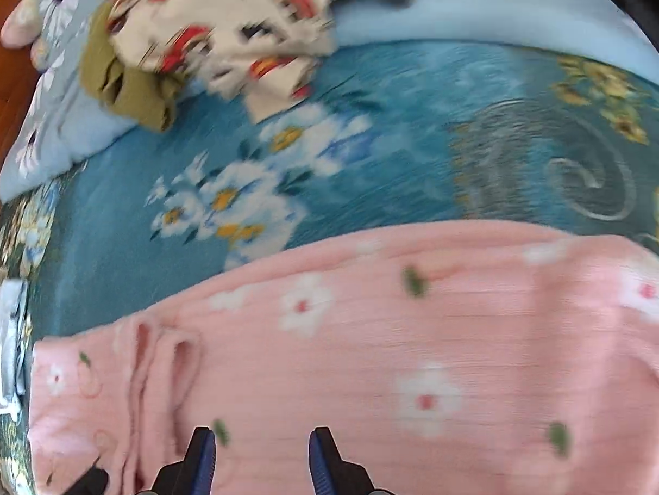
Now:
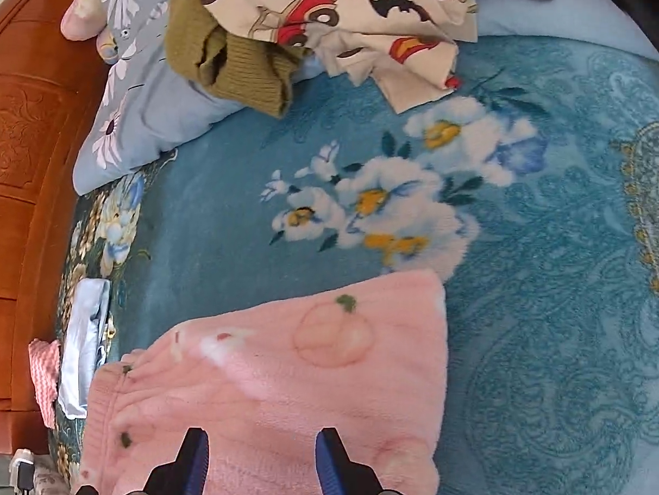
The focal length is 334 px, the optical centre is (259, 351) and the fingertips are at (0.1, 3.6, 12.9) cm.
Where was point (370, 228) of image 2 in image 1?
[222, 221]
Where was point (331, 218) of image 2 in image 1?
[195, 216]
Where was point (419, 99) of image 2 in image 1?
[273, 110]
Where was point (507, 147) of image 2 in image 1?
[340, 142]
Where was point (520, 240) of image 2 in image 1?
[339, 217]
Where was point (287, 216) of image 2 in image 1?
[163, 216]
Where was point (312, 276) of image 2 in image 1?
[178, 265]
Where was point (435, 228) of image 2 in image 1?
[270, 216]
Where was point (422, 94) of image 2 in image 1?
[275, 106]
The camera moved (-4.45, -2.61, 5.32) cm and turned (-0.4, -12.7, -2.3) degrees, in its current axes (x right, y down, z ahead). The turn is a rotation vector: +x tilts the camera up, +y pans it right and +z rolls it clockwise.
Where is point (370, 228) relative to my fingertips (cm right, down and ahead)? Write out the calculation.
Same point in image 1: (222, 221)
Lens distortion: too large to triangulate
Estimated depth ≈ 21.0 cm
Right of the camera ≈ 7.6 cm
Down from the camera ≈ -8.5 cm
From the fingertips = (right, down, depth) - fingertips = (7.6, -8.5, 21.0) - (0.1, 3.6, 12.9) = (7.5, -12.1, 8.1) cm
Between the fingers? no
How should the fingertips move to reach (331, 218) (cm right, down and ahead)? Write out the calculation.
Same point in image 1: (195, 216)
Lens distortion: too large to triangulate
Estimated depth ≈ 23.3 cm
Right of the camera ≈ 5.4 cm
Down from the camera ≈ -10.0 cm
From the fingertips = (right, down, depth) - fingertips = (5.4, -10.0, 23.3) - (0.1, 3.6, 12.9) = (5.3, -13.6, 10.4) cm
Between the fingers? no
